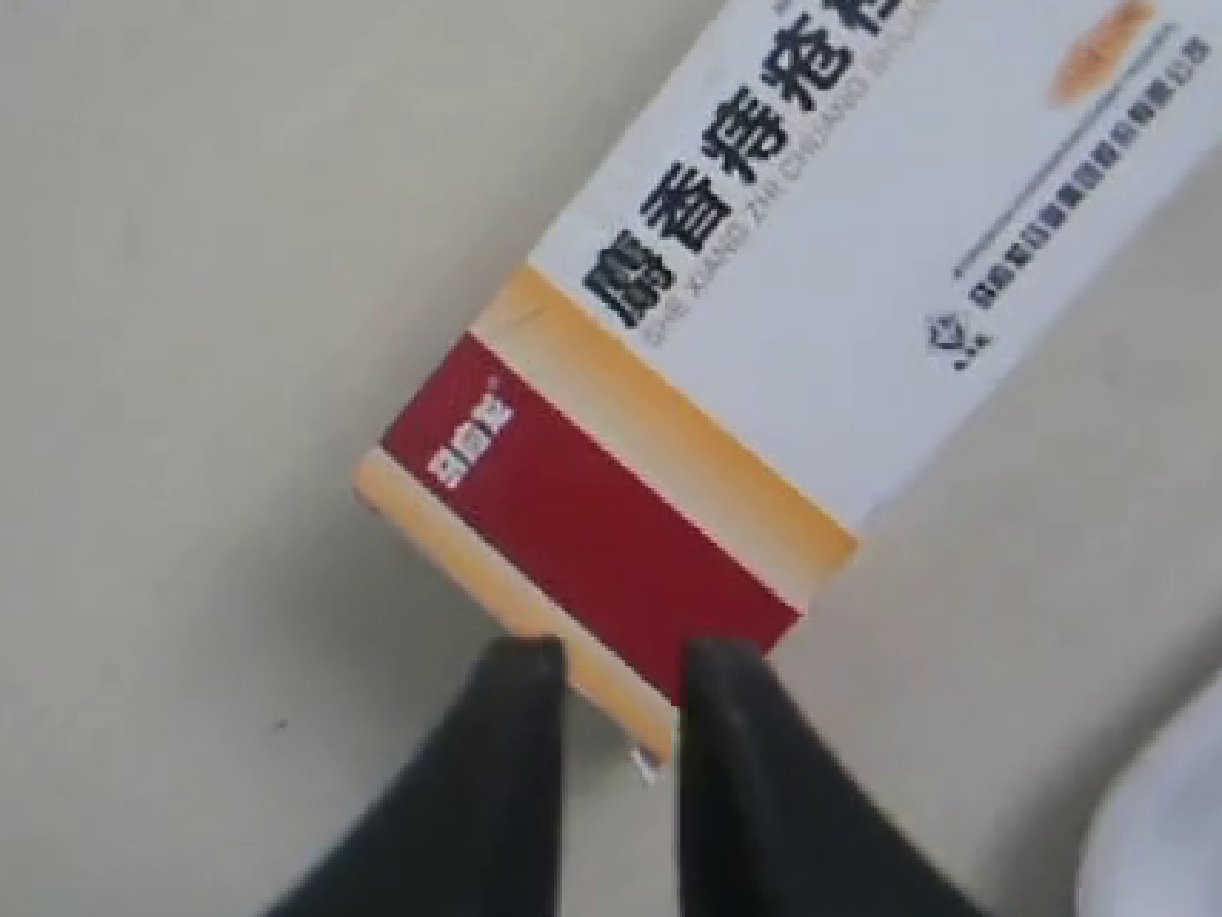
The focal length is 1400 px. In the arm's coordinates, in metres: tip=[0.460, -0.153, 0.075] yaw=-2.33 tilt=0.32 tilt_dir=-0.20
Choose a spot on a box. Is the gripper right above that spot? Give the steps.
Box: at (815, 261)
Spot straight below the gripper: (723, 557)
Gap right in the image ≈ 0.012 m
Gap up in the image ≈ 0.039 m
Image right, in the arm's axes = (cos(yaw), sin(yaw)) = (cos(-2.33), sin(-2.33)) = (-0.688, -0.725)
Image up, in the arm's axes = (-sin(yaw), cos(yaw)) = (0.725, -0.688)
Move = gap right × image right + gap up × image up = 0.012 × (-0.688, -0.725) + 0.039 × (0.725, -0.688) = (0.020, -0.036) m
Goal = tip + move = (0.460, -0.153) + (0.020, -0.036) = (0.480, -0.189) m
Distance to move = √(0.020² + (-0.036)²) = 0.041 m
Lined up (within 0.02 m)? 0.041 ≥ 0.02, so no
